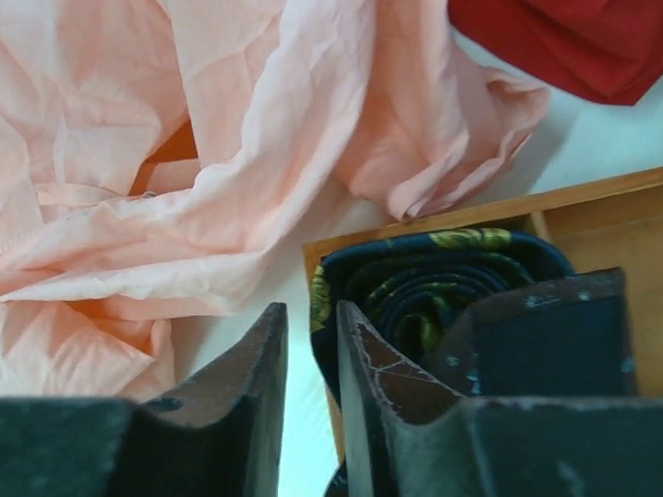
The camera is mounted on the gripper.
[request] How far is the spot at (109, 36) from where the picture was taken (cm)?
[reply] Approximately 21.2 cm.
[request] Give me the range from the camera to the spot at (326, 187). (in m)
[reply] Roughly 0.242 m from the viewpoint.
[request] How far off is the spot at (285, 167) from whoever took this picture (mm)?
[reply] Close to 150 mm.
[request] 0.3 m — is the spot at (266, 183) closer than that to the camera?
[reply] yes
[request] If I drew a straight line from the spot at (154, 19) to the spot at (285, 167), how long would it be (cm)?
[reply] It's about 11.8 cm.
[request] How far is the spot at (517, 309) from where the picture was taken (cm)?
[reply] I'd estimate 13.7 cm.
